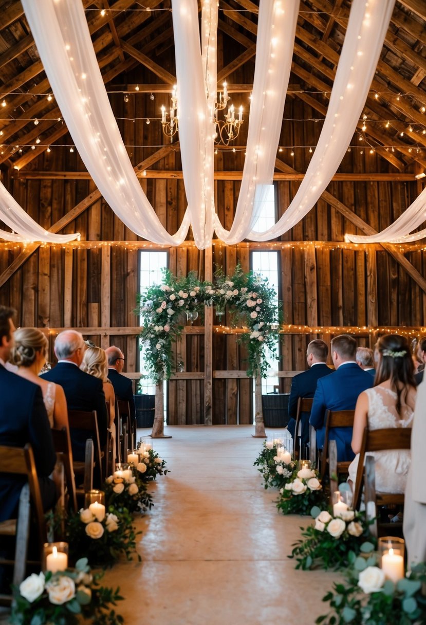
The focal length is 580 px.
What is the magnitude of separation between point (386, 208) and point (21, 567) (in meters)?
10.4

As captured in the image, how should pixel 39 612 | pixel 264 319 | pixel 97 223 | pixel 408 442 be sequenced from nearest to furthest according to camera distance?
pixel 39 612 < pixel 408 442 < pixel 264 319 < pixel 97 223

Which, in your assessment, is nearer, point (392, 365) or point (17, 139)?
point (392, 365)

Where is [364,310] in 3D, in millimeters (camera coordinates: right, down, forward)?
(2919, -35, 11102)

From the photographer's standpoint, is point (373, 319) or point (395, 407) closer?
point (395, 407)

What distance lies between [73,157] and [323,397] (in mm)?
8585

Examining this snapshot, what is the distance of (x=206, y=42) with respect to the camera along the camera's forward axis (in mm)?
5426

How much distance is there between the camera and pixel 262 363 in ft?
30.1

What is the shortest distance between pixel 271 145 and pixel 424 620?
412 centimetres

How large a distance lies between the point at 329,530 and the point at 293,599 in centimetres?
40

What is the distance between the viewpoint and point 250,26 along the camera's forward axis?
10.3 meters

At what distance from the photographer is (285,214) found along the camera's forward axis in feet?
25.0

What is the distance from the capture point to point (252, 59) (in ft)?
37.2

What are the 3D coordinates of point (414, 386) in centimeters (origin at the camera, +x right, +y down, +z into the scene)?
(110, 40, 316)

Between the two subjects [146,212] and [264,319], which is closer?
[146,212]

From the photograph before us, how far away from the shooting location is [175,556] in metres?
3.25

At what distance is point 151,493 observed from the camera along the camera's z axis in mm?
4805

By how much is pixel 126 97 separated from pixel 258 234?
3.82 meters

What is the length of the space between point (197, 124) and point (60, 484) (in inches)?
120

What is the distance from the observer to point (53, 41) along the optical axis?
11.7 feet

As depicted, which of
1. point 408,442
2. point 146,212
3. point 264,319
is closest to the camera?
point 408,442

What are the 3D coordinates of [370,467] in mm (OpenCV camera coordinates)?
(776, 764, 2834)

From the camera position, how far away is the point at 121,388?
5.78m
